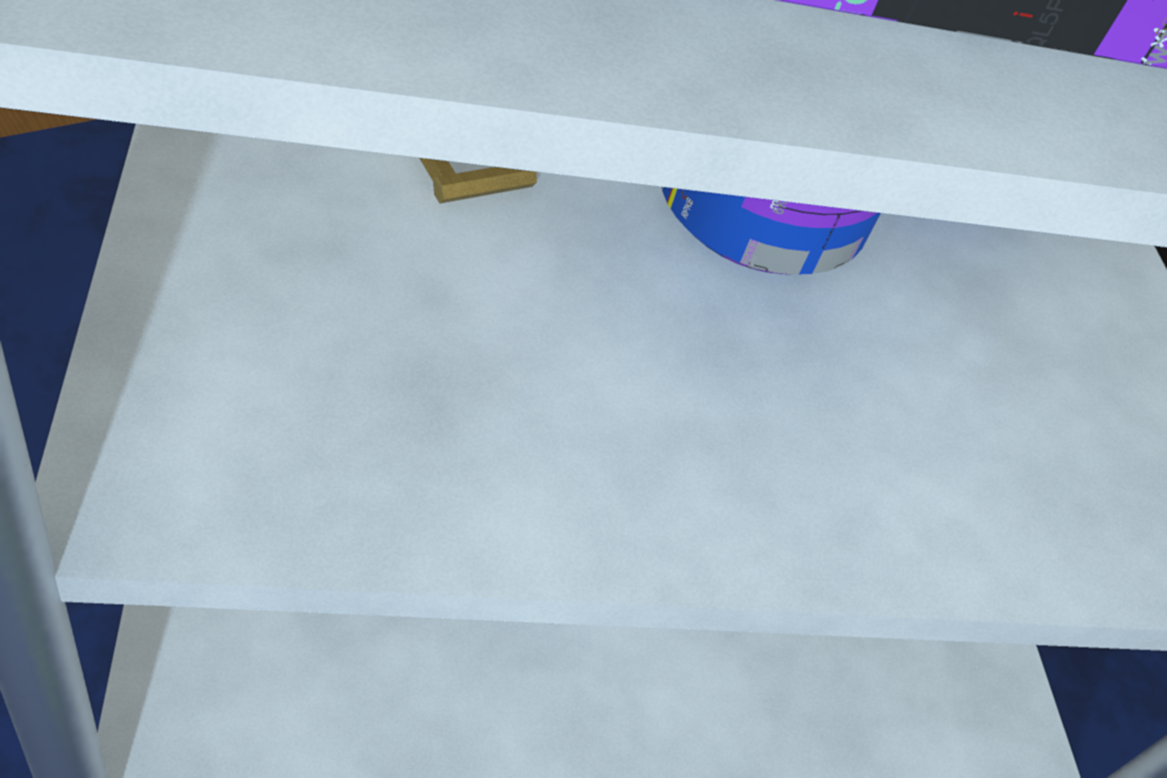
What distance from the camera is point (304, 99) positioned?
178 mm

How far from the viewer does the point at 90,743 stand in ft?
1.115

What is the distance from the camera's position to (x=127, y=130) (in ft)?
2.694

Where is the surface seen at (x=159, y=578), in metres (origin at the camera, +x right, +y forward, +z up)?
(-0.100, 0.281, -0.045)

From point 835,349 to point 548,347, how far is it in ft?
0.308

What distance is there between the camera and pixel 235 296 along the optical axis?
13.44 inches

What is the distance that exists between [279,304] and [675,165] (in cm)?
18.2

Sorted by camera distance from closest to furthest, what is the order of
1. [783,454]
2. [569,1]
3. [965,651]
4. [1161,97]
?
[569,1]
[1161,97]
[783,454]
[965,651]

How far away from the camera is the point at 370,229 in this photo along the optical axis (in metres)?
0.370

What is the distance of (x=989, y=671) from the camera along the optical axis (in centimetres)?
49.0

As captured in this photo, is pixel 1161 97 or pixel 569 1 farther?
pixel 1161 97

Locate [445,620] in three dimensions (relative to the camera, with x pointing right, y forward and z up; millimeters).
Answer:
(-53, 454, -89)

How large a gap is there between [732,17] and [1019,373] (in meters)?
0.221

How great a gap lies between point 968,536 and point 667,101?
0.651ft

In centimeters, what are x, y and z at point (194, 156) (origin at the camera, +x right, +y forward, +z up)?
(-12.3, 37.5, 7.3)

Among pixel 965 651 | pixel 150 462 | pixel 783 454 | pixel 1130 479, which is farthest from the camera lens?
pixel 965 651

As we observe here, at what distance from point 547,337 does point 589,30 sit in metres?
0.163

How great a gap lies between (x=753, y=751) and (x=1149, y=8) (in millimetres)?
308

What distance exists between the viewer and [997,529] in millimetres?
344

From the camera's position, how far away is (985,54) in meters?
0.222

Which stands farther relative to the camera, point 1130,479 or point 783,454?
point 1130,479

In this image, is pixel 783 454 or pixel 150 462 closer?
pixel 150 462

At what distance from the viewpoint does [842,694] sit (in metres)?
0.469
